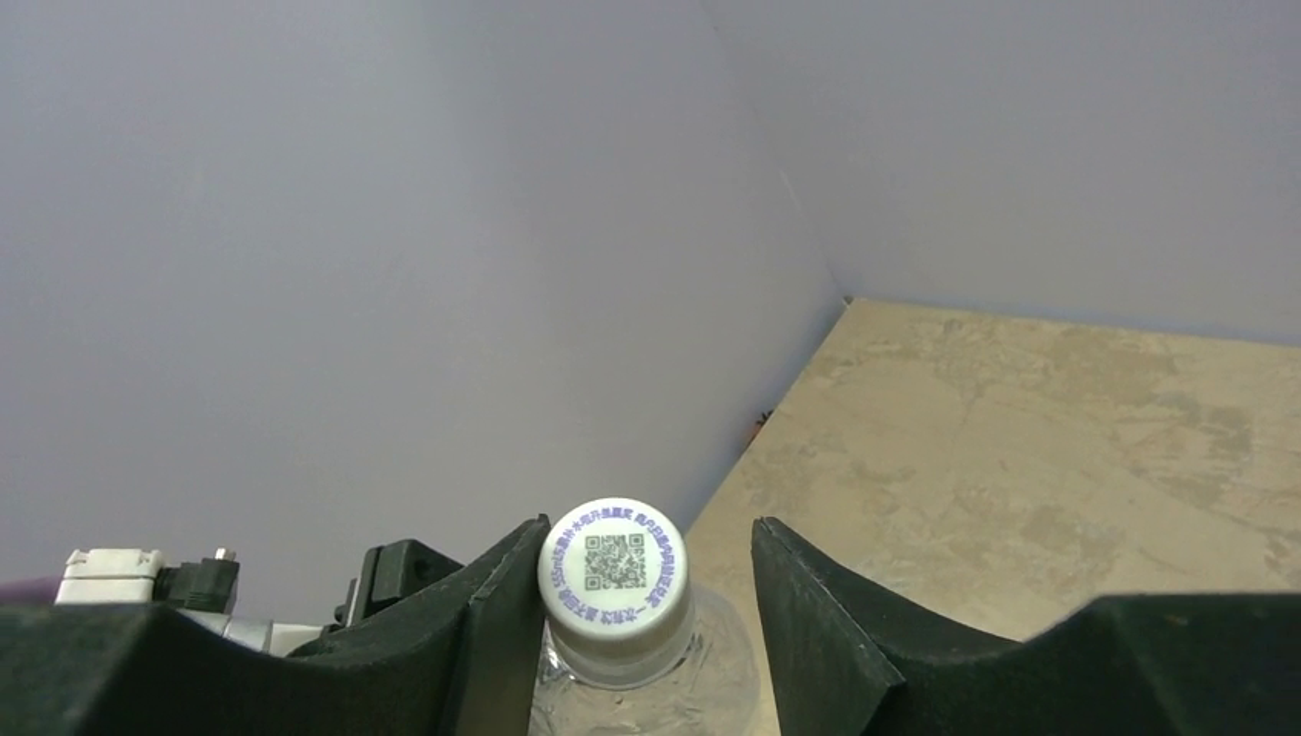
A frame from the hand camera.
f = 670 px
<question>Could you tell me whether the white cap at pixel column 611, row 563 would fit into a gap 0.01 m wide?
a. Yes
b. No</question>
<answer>b</answer>
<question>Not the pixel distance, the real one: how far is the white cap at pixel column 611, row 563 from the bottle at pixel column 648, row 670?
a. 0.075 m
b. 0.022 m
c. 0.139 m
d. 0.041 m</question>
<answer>b</answer>
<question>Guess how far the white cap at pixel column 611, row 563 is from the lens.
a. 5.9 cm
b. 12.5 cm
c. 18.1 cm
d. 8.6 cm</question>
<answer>b</answer>
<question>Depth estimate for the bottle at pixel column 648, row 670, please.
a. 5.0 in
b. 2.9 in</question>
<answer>a</answer>
